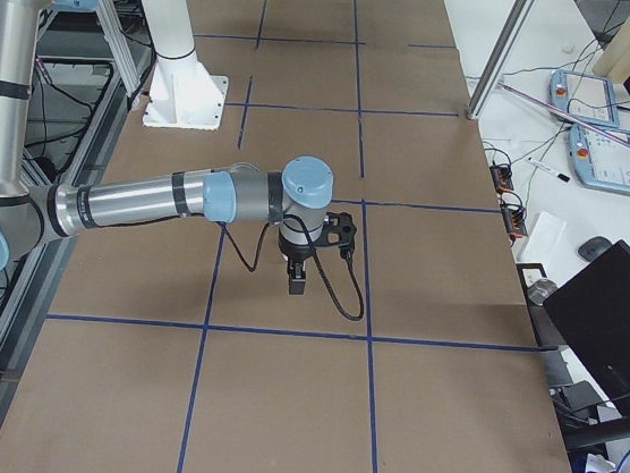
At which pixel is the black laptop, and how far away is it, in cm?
(602, 312), 82.8 cm
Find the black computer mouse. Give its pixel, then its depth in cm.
(592, 247), 123.9 cm
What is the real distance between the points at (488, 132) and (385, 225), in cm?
68.1
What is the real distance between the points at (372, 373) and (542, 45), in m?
1.718
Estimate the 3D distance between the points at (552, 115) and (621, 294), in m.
1.051
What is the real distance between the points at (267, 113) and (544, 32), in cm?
143.7
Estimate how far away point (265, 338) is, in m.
1.009
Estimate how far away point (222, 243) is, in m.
1.150
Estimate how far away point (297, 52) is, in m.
1.665
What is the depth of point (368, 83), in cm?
156.2
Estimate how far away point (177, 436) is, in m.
0.890
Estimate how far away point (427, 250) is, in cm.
114.9
